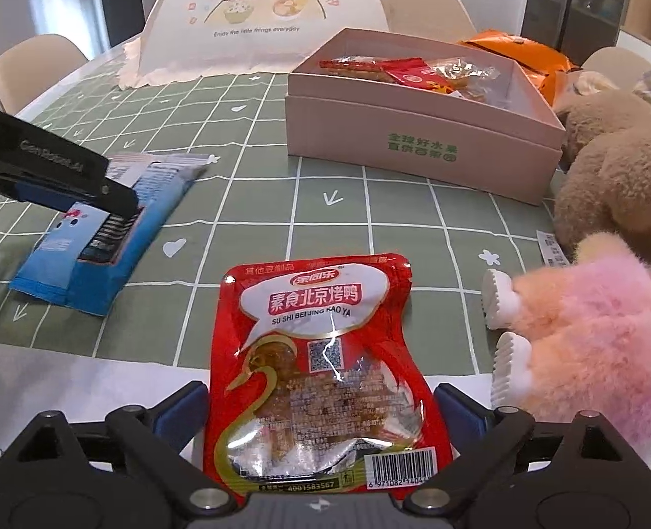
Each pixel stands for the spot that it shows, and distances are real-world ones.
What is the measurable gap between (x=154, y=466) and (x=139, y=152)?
309 mm

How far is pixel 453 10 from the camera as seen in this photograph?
58.2 cm

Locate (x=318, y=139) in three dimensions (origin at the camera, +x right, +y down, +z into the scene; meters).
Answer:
(-0.005, -0.092, 0.265)

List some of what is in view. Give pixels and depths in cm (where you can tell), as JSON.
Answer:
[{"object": "pink box", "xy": [417, 132], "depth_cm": 24.0}, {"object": "mesh food cover", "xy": [261, 16]}, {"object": "orange bag", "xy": [517, 46], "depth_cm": 34.2}, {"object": "pink plush toy", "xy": [603, 343], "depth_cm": 12.1}, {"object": "brown plush toy", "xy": [633, 177]}]

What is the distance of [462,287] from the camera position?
194 millimetres

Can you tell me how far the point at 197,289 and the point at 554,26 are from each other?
191.4cm

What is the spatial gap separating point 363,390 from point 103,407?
120mm

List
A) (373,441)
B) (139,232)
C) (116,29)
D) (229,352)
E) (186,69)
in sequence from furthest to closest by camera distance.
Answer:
1. (116,29)
2. (186,69)
3. (139,232)
4. (229,352)
5. (373,441)

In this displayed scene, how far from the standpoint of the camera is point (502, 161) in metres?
0.236

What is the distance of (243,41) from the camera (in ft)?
1.411

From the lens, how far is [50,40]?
799mm

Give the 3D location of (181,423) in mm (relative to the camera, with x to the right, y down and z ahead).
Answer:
(-43, 47, 99)

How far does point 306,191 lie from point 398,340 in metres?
0.130

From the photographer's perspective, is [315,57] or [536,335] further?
[315,57]

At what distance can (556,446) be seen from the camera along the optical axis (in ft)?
0.222

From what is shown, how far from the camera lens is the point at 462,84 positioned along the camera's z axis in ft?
1.024

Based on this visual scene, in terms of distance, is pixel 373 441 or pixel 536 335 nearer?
pixel 373 441

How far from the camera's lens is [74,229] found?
0.205 meters
